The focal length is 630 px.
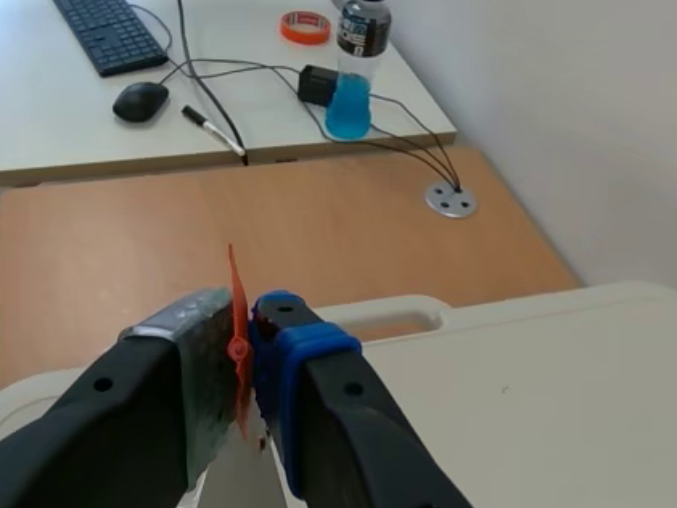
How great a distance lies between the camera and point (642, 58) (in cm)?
70.0

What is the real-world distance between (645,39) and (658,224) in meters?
0.196

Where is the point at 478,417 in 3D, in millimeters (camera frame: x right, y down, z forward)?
(89, 104, 399)

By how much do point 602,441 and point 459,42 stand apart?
0.769 meters

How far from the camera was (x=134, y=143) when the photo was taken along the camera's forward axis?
87.7 centimetres

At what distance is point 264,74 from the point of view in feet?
3.430

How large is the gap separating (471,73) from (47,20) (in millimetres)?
725

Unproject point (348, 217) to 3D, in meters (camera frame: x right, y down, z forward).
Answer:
(0.012, -0.046, 0.840)

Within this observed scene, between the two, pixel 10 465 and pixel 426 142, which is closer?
pixel 10 465

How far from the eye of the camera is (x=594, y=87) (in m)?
0.769

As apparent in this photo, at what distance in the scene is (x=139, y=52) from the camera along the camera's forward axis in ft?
3.363

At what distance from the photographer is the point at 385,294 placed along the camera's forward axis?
2.456ft

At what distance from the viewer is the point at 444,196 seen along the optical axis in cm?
89.9

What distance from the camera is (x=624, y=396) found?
0.426 meters

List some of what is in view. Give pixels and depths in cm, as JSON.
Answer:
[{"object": "thin orange handle", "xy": [237, 320], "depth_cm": 12.2}]

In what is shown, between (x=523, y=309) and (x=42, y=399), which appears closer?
(x=42, y=399)

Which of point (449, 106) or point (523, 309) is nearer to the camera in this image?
point (523, 309)

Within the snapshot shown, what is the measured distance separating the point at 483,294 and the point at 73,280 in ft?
1.580
